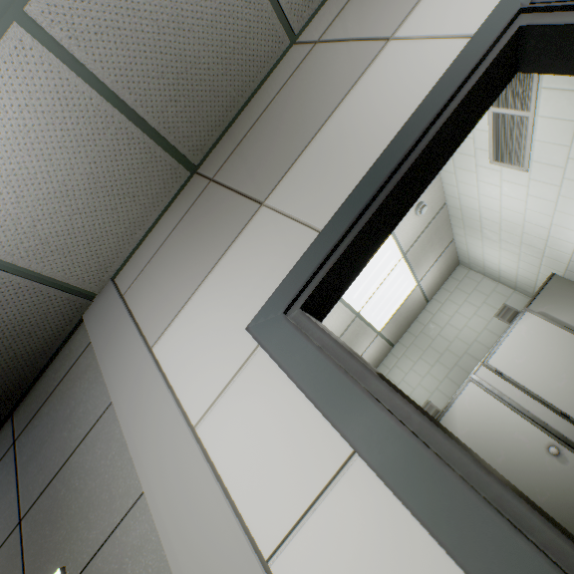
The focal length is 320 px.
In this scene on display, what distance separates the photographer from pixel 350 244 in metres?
1.20

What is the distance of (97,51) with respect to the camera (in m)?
1.39

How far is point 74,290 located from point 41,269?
0.22m

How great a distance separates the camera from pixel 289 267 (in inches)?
51.5

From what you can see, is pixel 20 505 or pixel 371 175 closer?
pixel 371 175

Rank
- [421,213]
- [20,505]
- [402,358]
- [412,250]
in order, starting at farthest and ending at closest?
1. [402,358]
2. [412,250]
3. [421,213]
4. [20,505]

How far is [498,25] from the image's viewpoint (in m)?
1.19

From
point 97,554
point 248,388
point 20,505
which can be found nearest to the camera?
point 248,388

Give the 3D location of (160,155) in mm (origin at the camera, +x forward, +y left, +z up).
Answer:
(1776, 718, 748)

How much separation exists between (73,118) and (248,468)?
1.69 metres

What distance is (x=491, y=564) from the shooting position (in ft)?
2.31

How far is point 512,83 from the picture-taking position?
225 cm

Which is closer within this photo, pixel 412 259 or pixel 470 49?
pixel 470 49

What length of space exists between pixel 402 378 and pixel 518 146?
4.03 m

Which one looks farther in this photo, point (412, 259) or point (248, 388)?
point (412, 259)

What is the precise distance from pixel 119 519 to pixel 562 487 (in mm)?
4140

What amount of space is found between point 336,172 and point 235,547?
1.38m

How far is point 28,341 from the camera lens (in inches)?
72.7

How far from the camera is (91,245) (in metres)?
1.79

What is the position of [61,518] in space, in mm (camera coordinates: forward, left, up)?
(1455, 1025, -1048)

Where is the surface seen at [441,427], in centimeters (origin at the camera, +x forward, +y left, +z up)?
(94, -44, -40)

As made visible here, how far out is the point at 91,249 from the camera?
180 centimetres

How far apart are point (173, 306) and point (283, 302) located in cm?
67
